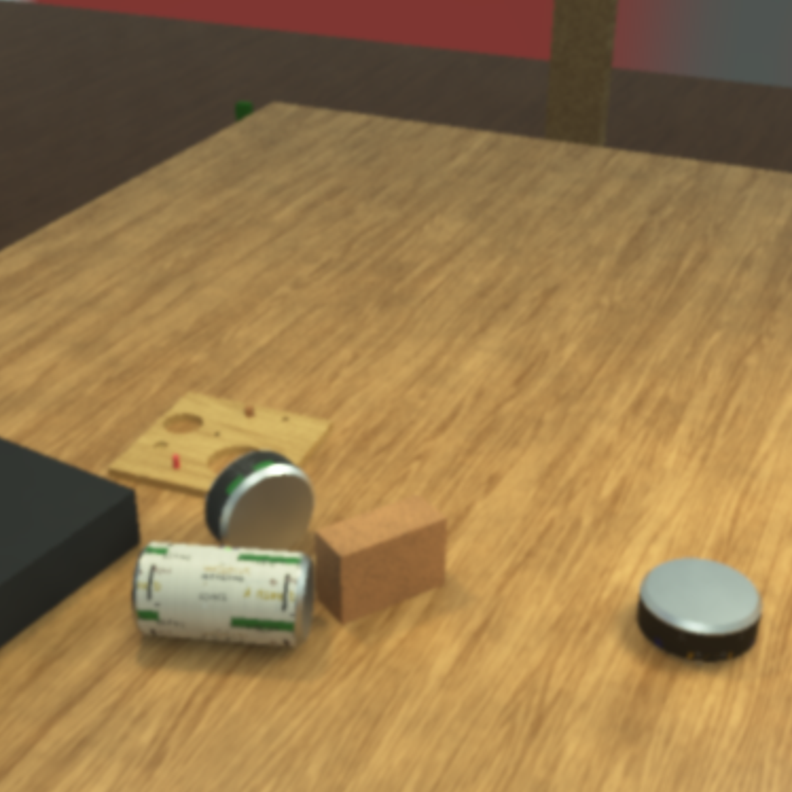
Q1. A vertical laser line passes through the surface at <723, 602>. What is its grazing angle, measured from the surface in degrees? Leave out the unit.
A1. 90

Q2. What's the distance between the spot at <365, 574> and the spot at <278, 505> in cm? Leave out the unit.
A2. 9.9

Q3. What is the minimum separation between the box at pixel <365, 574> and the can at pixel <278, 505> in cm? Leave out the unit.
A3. 5.9

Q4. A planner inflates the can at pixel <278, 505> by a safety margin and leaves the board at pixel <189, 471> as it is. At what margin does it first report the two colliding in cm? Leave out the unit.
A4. 2.9

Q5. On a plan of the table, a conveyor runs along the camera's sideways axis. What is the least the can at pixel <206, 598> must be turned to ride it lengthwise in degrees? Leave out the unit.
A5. 6

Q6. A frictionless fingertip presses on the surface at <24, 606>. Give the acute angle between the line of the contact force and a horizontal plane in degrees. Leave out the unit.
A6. 0

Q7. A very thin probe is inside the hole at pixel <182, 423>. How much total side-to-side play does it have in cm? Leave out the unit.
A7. 3.8

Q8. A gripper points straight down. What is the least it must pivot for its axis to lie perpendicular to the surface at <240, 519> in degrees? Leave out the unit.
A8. 89

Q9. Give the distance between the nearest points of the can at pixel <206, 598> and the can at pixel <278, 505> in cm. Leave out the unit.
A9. 2.9

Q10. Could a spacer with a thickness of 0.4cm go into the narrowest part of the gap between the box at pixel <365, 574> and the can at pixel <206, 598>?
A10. Yep

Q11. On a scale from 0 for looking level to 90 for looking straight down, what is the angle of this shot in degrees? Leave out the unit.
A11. 29

